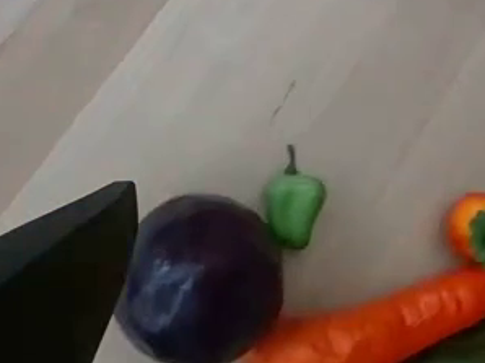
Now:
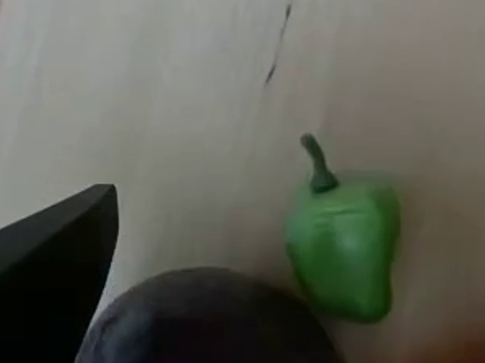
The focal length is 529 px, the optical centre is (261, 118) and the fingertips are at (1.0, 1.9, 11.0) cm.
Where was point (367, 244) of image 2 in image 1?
[307, 205]
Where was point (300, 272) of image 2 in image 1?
[269, 211]
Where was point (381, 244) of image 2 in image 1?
[314, 208]
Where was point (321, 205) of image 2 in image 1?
[289, 178]
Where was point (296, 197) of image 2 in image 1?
[275, 174]
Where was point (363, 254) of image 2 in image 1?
[304, 210]
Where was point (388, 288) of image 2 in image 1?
[309, 233]
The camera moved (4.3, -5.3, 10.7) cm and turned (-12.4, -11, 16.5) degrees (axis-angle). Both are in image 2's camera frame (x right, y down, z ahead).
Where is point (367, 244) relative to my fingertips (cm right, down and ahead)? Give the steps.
Match in image 1: (307, 205)
Lens distortion: small
Without the rotation = (307, 205) rotated by (12.4, 11, -16.5) degrees = (418, 60)
Disparity in y = 60 - 244 = -184 px
Pixels from centre = 60 - 118 = -58 px
Depth = (focal length · move down - pixels from centre · move ahead) / disparity = (529 · (-5.3) - (-58) · 10.7) / (-184) = (-2803.7 - (-620.6)) / (-184) = -2183.1 / (-184) = 11.9 cm
Right of the camera = (x - centre x) · depth / focal length = (367 - 261) · 11.9 / 529 = 2.4 cm
Down from the camera = (y - centre y) · depth / focal length = (244 - 118) · 11.9 / 529 = 2.8 cm
Offset = (right, down, depth) - fingertips = (2.4, 2.8, 11.9) - (1.0, 1.9, 11.0) = (1.4, 0.9, 0.9) cm
Would closing now pinch that exact spot? maybe
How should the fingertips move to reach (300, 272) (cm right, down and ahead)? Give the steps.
Match in image 1: (269, 211)
Lens distortion: small
Without the rotation = (269, 211) rotated by (12.4, 11, -16.5) degrees = (380, 77)
Disparity in y = 77 - 272 = -195 px
Pixels from centre = 77 - 118 = -41 px
Depth = (focal length · move down - pixels from centre · move ahead) / disparity = (529 · (-5.3) - (-41) · 10.7) / (-195) = (-2803.7 - (-438.7)) / (-195) = -2365 / (-195) = 12.1 cm
Right of the camera = (x - centre x) · depth / focal length = (300 - 261) · 12.1 / 529 = 0.9 cm
Down from the camera = (y - centre y) · depth / focal length = (272 - 118) · 12.1 / 529 = 3.5 cm
Offset = (right, down, depth) - fingertips = (0.9, 3.5, 12.1) - (1.0, 1.9, 11.0) = (-0.1, 1.6, 1.1) cm
Would closing now pinch that exact spot? no
